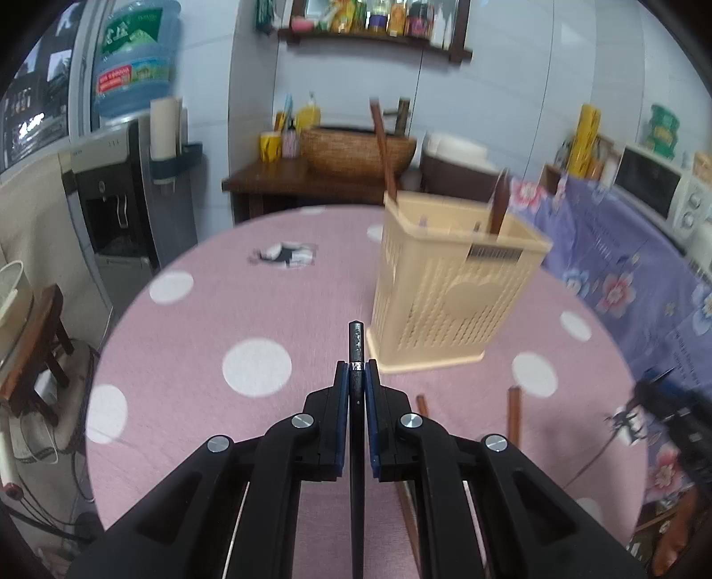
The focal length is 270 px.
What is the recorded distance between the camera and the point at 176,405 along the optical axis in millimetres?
202

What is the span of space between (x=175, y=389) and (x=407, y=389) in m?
0.23

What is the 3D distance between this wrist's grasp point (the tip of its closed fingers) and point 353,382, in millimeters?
19

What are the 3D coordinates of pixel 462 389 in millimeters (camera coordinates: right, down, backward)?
(110, 94, -259)

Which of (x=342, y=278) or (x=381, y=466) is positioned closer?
(x=381, y=466)

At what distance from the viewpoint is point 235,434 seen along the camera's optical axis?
196 mm

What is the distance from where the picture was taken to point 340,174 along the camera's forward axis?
756 millimetres

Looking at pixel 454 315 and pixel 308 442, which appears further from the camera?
pixel 454 315

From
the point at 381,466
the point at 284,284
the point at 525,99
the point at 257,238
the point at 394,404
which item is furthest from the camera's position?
the point at 525,99

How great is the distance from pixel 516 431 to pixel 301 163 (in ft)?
3.22

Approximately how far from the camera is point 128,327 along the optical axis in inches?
10.08

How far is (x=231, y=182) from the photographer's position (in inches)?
27.95

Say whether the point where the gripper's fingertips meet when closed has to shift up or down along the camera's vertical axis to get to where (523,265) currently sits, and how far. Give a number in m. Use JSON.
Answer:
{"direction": "up", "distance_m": 0.063}

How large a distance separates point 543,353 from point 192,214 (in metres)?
1.07

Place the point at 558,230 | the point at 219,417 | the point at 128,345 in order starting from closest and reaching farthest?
1. the point at 219,417
2. the point at 128,345
3. the point at 558,230

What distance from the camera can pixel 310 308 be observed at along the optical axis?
1.076 ft

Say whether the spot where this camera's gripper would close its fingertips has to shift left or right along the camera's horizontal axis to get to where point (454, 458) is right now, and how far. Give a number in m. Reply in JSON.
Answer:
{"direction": "right", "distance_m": 0.027}

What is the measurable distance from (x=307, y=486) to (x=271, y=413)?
0.07 metres

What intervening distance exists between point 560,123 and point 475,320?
1360mm

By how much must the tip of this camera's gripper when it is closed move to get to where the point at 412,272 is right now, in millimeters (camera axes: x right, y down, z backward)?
(39, -53, -57)

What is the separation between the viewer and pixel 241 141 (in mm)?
765

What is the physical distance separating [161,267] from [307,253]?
0.61 m

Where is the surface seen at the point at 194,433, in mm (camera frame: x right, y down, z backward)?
(-142, 118, -186)

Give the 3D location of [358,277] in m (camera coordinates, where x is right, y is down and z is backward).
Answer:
(0.001, -0.030, -0.388)

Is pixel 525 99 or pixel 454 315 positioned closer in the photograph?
pixel 454 315

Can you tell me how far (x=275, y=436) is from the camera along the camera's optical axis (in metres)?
0.07

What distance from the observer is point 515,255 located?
18.9 cm
